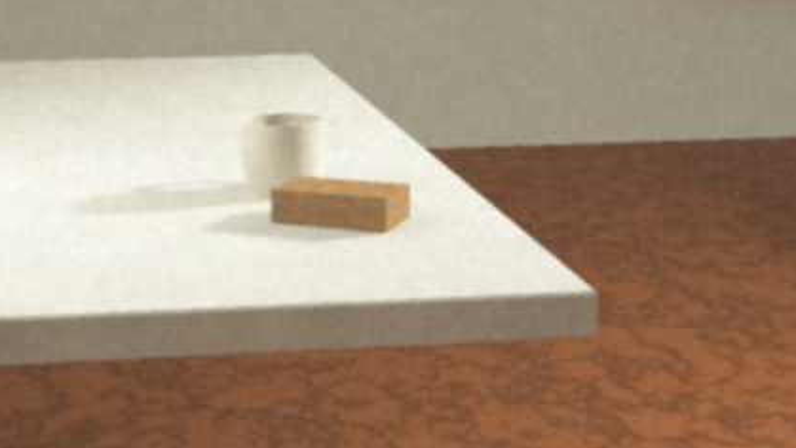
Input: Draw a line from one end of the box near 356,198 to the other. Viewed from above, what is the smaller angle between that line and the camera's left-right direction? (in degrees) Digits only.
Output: 19
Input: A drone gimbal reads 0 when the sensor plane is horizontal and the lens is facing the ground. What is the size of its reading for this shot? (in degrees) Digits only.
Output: 76
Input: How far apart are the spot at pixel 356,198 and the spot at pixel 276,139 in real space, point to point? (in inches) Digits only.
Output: 5
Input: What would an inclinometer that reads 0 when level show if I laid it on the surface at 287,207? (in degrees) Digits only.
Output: 90
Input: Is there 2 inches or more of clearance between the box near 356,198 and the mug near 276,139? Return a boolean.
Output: false
